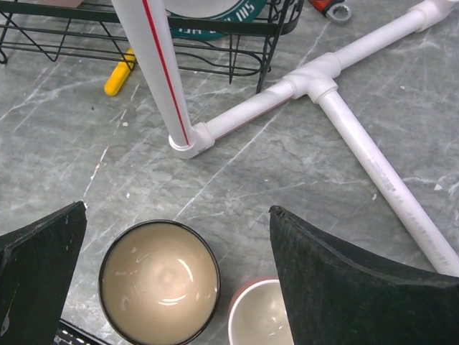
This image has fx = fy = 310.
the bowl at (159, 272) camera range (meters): 0.365
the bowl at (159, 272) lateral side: left
